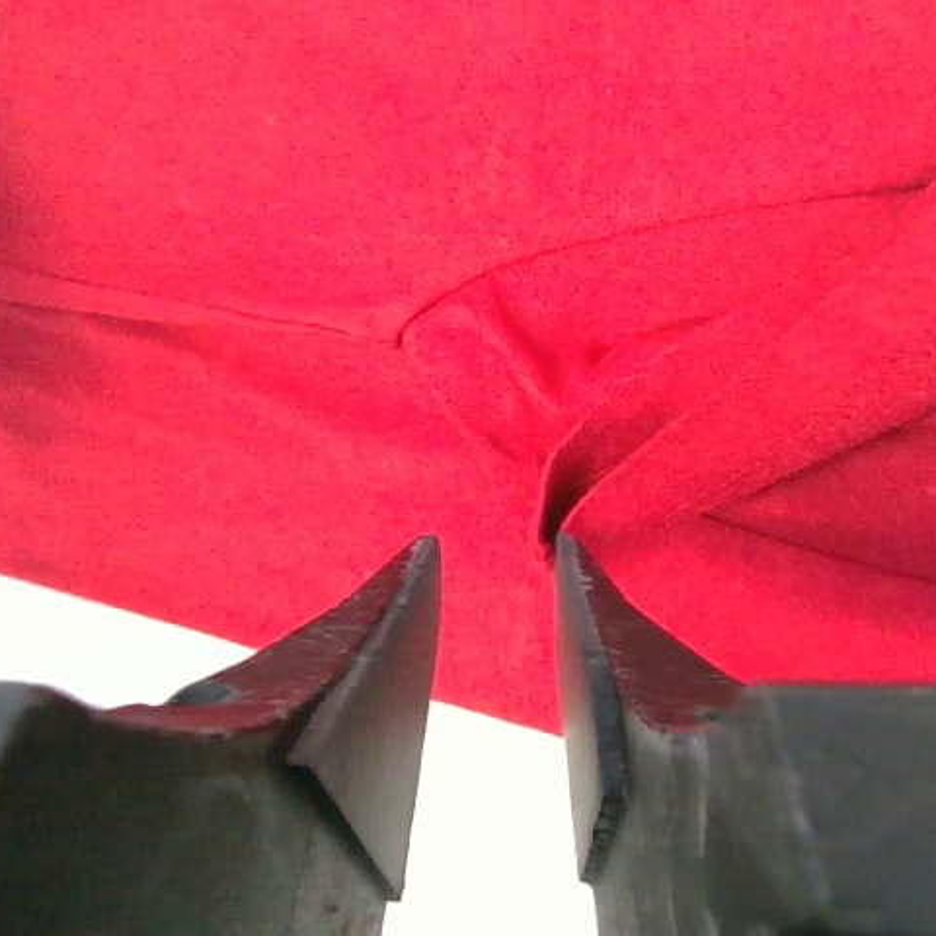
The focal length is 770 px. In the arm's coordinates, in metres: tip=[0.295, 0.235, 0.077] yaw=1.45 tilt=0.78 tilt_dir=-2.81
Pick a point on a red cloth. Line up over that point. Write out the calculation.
Red cloth: at (743, 291)
Spot straight below the gripper: (576, 507)
Error right in the picture ~ 0.035 m
Error up in the picture ~ 0.053 m
Picture right, in the arm's axes = (cos(yaw), sin(yaw)) = (cos(1.45), sin(1.45)) = (0.121, 0.993)
Picture up, in the arm's axes = (-sin(yaw), cos(yaw)) = (-0.993, 0.121)
Move = error right * picture right + error up * picture up = 0.035 * (0.121, 0.993) + 0.053 * (-0.993, 0.121) = (-0.048, 0.041) m
Goal = tip + move = (0.295, 0.235) + (-0.048, 0.041) = (0.247, 0.276) m
Distance to move = sqrt((-0.048)**2 + 0.041**2) = 0.063 m
Lined up before the move (within 0.02 m)? 0.063 >= 0.02, so no
